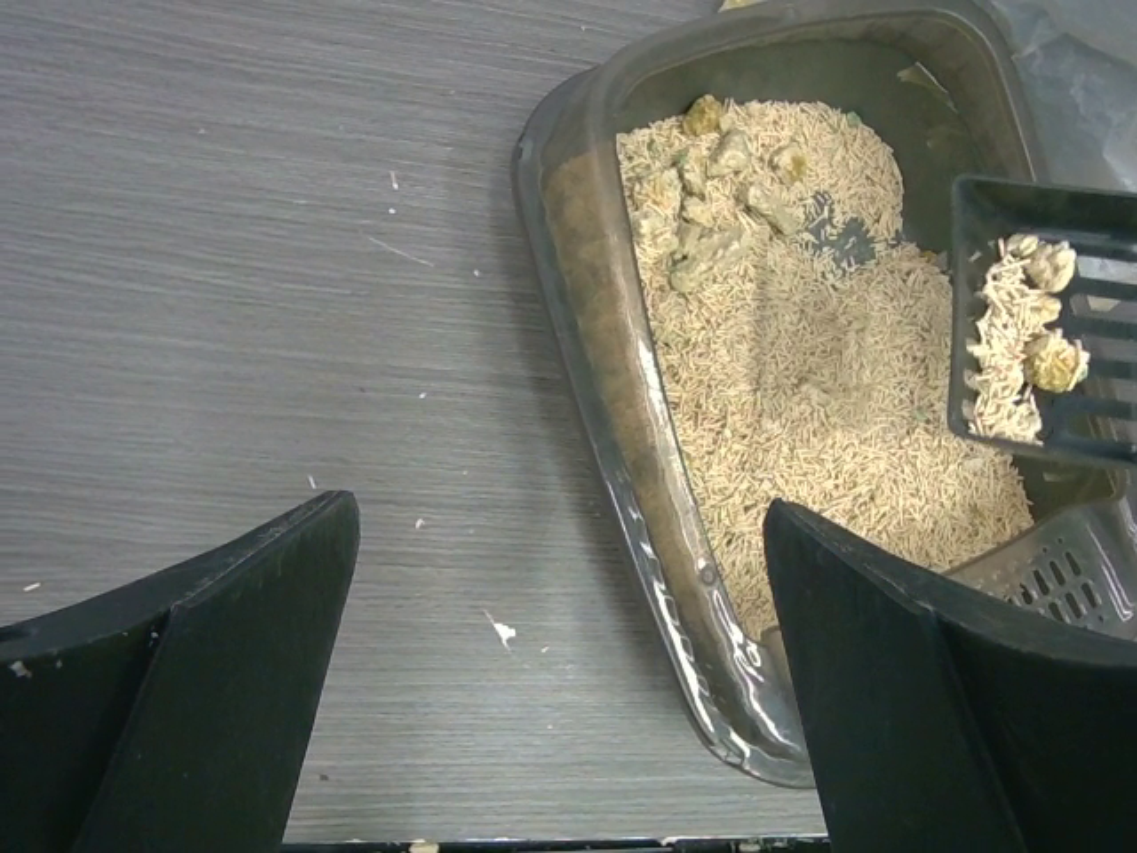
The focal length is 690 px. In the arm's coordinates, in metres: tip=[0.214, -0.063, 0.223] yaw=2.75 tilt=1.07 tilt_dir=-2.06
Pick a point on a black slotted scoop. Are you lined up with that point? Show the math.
Black slotted scoop: pixel (1079, 409)
Spot straight below the gripper: (485, 533)
Error right in the picture ≈ 0.196 m
Error up in the picture ≈ 0.042 m
Picture right, in the arm's axes = (cos(yaw), sin(yaw)) = (cos(2.75), sin(2.75)) = (-0.924, 0.382)
Picture up, in the arm's axes = (-sin(yaw), cos(yaw)) = (-0.382, -0.924)
Move = error right · picture right + error up · picture up = 0.196 · (-0.924, 0.382) + 0.042 · (-0.382, -0.924) = (-0.197, 0.036) m
Target = tip + move = (0.214, -0.063) + (-0.197, 0.036) = (0.017, -0.027) m
Distance to move = √((-0.197)² + 0.036²) = 0.200 m
Lined up (within 0.02 m)? 0.200 ≥ 0.02, so no
